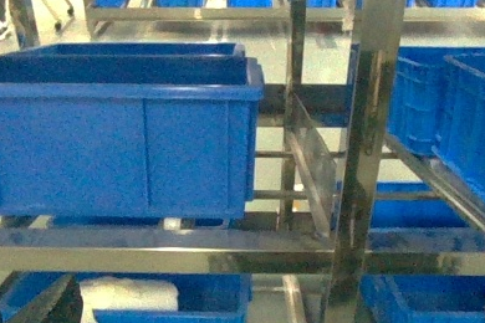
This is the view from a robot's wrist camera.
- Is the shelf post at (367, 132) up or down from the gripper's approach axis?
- You'd move down.
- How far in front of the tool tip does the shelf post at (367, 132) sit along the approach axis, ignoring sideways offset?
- Roughly 369 mm ahead of the tips.
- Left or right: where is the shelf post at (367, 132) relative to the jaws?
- Going by the photo, right.
